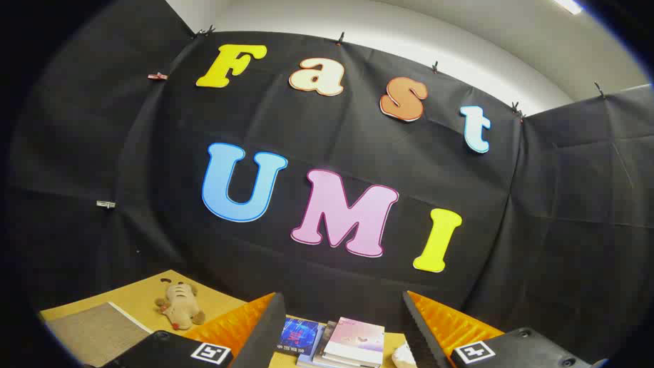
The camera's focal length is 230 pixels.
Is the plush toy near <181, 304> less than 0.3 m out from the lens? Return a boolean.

false

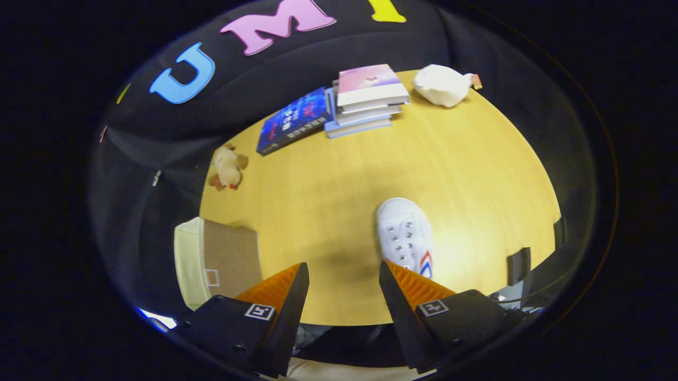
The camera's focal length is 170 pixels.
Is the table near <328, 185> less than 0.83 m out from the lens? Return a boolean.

true

